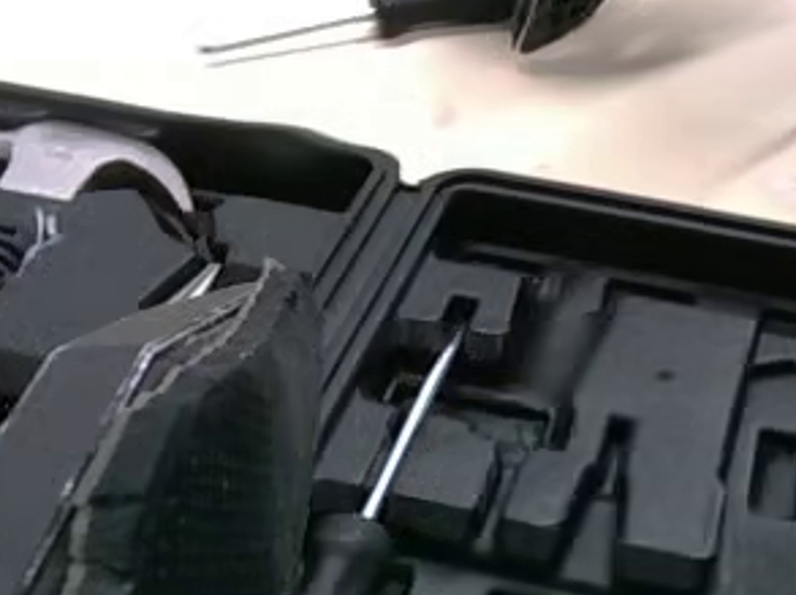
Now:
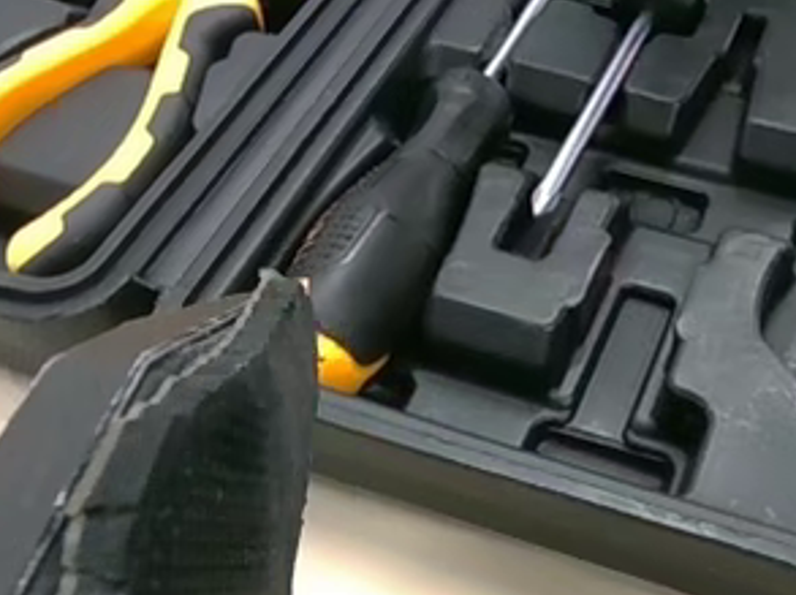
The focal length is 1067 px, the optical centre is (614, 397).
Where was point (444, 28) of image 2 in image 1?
[325, 459]
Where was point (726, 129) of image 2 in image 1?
[603, 538]
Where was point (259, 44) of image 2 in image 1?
hidden
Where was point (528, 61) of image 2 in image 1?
[408, 491]
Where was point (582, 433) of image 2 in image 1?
out of view
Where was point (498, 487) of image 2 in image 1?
out of view
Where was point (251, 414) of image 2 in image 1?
on the gripper
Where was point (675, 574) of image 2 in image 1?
out of view
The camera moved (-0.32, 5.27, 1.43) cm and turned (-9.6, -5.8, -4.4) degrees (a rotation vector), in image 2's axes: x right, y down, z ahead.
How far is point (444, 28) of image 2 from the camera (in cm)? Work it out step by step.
In image 1: (325, 459)
Lens distortion: small
Corrected for the turn = (325, 459) rotated by (9.6, 5.8, 4.4) degrees = (440, 262)
Disparity in y = 262 - 28 = 234 px
Pixels from centre = 262 - 397 = -135 px
Depth = (focal length * move down - pixels from centre * move ahead) / disparity = (1067 * 5.27 - (-135) * 1.43) / 234 = (5623.09 - (-193.05)) / 234 = 5816.14 / 234 = 24.9 cm
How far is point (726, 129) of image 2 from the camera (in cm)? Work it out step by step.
In image 1: (603, 538)
Lens distortion: small
Corrected for the turn = (603, 538) rotated by (9.6, 5.8, 4.4) degrees = (707, 362)
Disparity in y = 362 - 129 = 233 px
Pixels from centre = 362 - 397 = -35 px
Depth = (focal length * move down - pixels from centre * move ahead) / disparity = (1067 * 5.27 - (-35) * 1.43) / 233 = (5623.09 - (-50.05)) / 233 = 5673.14 / 233 = 24.3 cm
